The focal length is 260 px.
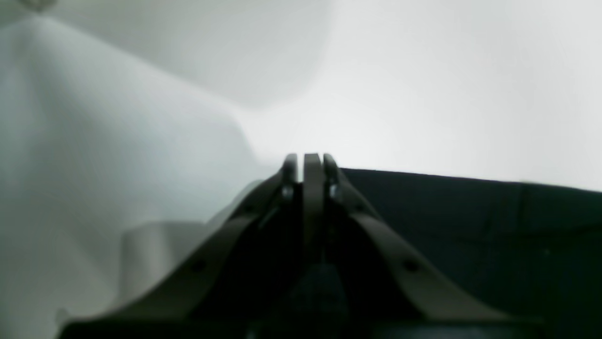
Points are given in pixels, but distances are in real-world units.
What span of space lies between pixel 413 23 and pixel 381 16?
0.02 metres

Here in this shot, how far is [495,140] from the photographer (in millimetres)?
177

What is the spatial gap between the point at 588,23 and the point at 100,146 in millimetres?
364

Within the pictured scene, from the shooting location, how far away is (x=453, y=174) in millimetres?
169

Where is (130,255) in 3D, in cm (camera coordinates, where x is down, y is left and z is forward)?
(5.2, 10.9, 15.7)

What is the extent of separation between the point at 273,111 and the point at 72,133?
12.9 cm

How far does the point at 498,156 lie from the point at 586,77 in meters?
0.10

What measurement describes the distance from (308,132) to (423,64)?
0.09 meters

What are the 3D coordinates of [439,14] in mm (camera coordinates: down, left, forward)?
(-113, -96, 182)

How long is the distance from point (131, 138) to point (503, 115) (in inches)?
9.91

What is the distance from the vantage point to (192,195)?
0.16 metres

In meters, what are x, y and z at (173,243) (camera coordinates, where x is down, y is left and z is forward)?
(0.044, 0.082, 0.159)

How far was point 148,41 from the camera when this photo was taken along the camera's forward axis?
0.17 metres

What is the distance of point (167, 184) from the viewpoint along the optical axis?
0.530 feet

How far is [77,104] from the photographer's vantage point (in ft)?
0.53

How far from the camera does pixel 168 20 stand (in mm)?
171

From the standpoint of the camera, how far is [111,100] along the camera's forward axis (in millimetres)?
164

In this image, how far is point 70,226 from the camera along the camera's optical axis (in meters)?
0.16
